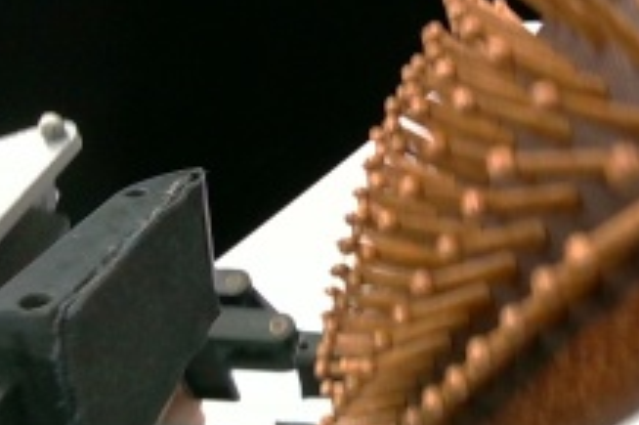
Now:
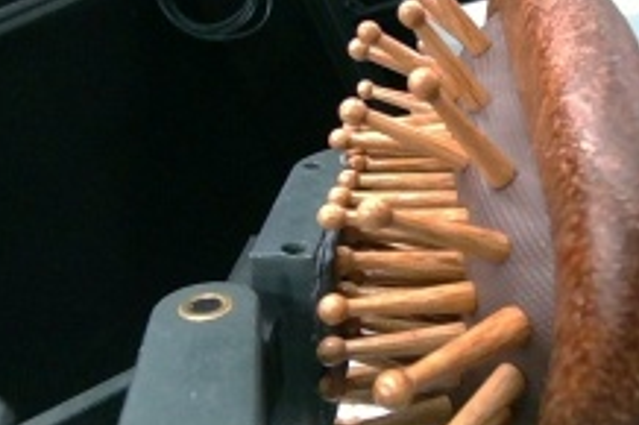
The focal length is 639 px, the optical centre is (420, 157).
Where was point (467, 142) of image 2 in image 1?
moved
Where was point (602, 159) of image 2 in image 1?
moved
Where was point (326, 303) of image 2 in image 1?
moved
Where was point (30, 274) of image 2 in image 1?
[203, 83]
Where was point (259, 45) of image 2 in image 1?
out of view
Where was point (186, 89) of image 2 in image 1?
out of view
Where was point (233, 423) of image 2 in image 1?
on the gripper
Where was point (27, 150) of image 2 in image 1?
out of view
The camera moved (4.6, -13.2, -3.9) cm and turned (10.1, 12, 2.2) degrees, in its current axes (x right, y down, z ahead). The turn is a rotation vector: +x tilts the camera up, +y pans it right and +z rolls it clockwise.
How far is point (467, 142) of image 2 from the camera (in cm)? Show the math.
Same point in image 1: it moved, so can't triangulate
Depth ≈ 8.6 cm
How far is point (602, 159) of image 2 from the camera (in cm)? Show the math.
Same point in image 1: it moved, so can't triangulate
Depth ≈ 6.3 cm
